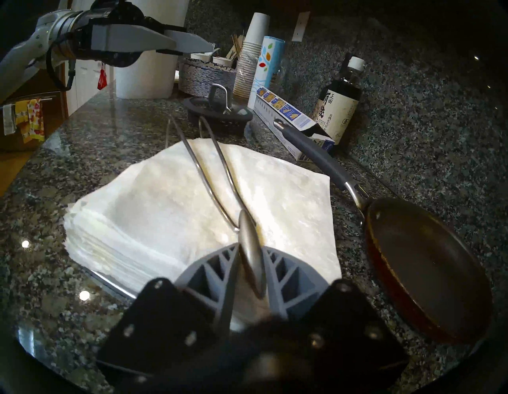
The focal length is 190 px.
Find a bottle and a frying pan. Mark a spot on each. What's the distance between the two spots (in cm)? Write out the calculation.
Bottle: at (341, 99), depth ≈ 35.6 cm
Frying pan: at (431, 275), depth ≈ 18.6 cm
Difference in the image plane ≈ 28.6 cm
Depth difference = 35.6 - 18.6 = 17.0 cm
Straight-line distance = √(difference in the image plane² + depth difference²) = √(28.6² + 17.0²) = 33.3 cm
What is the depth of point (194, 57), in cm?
76.1
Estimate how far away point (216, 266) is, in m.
0.097
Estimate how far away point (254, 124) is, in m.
0.488
